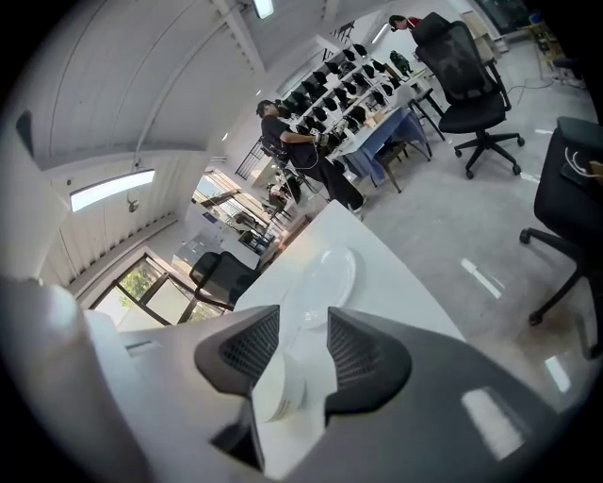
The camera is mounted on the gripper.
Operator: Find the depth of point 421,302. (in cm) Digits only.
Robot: 10.3
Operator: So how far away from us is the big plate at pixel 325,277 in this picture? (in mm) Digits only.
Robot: 246
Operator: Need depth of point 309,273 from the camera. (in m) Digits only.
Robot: 0.304
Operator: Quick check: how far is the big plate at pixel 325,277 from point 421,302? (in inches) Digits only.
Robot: 6.3
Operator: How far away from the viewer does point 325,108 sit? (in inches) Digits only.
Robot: 66.5
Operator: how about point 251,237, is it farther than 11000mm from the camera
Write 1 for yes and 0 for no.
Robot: 0
